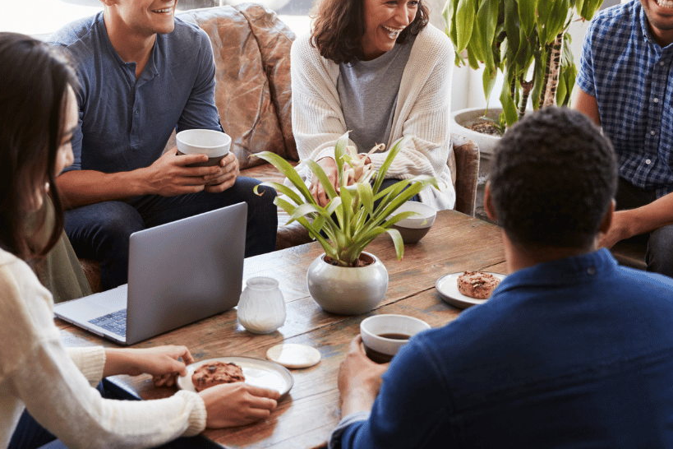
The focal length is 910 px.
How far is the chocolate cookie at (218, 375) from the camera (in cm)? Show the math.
Endpoints: (191, 380), (242, 369)
Physical size ≈ 8.2 cm
Apparent size = √((242 − 191)² + (380 − 369)²) = 52 px
Depth = focal length × physical size / apparent size = 910 × 8.2 / 52 = 143.5 cm
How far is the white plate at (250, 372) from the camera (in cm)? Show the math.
Endpoints: (177, 378), (293, 383)
Physical size ≈ 19.2 cm
Apparent size = √((293 − 177)² + (383 − 378)²) = 116 px
Depth = focal length × physical size / apparent size = 910 × 19.2 / 116 = 150.6 cm
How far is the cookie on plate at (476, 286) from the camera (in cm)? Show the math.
Endpoints: (457, 279), (497, 285)
Physical size ≈ 8.4 cm
Apparent size = √((497 − 457)² + (285 − 279)²) = 40 px
Depth = focal length × physical size / apparent size = 910 × 8.4 / 40 = 191.1 cm
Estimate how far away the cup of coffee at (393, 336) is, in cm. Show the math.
Endpoints: (359, 327), (430, 327)
Physical size ≈ 12.3 cm
Apparent size = 430 − 359 = 71 px
Depth = focal length × physical size / apparent size = 910 × 12.3 / 71 = 157.6 cm
